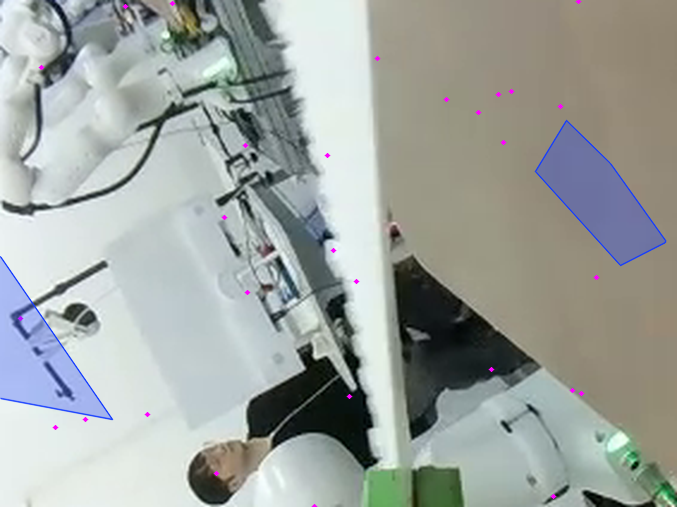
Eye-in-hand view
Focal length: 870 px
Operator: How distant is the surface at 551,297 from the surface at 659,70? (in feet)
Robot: Around 0.8 feet.
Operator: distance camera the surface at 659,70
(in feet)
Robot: Around 1.0 feet.
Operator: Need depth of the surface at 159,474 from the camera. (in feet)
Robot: Around 9.9 feet.
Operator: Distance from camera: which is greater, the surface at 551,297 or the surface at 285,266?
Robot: The surface at 285,266.
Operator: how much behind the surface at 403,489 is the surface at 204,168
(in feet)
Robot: Around 8.3 feet.
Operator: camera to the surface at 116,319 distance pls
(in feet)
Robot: Around 9.1 feet.
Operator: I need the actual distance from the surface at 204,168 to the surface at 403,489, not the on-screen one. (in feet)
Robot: Around 8.5 feet.
